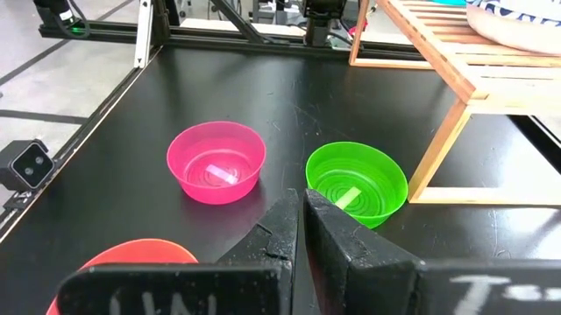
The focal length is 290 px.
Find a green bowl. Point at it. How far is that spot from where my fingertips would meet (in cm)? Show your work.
Where the fingertips would meet: at (306, 205), depth ≈ 10.9 cm
Green bowl: at (353, 174), depth ≈ 38.7 cm
Ahead = object depth - fingertip depth = 38.7 - 10.9 = 27.8 cm
Right of the fingertips ≈ 9.1 cm
Down from the fingertips ≈ 0.5 cm
Distance = √(ahead² + right² + down²) = √(27.8² + 9.1² + 0.5²) = 29.3 cm
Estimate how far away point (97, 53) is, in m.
2.468
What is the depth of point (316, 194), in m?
0.100
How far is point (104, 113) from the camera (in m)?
0.485
